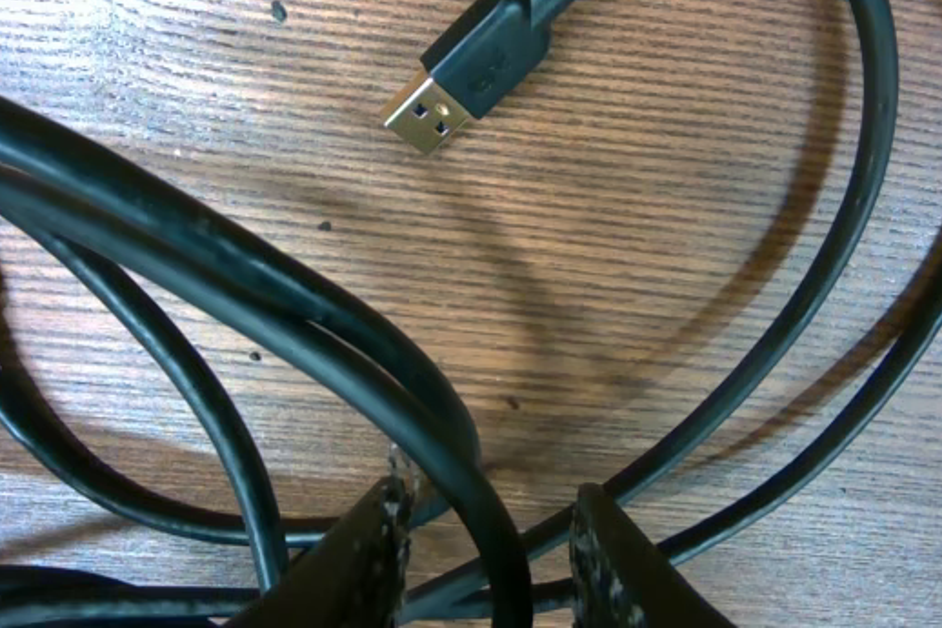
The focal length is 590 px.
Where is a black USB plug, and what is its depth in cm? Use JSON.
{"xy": [490, 48], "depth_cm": 10.1}
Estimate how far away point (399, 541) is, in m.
0.088
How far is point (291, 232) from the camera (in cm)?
12.0
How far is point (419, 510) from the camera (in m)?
0.131
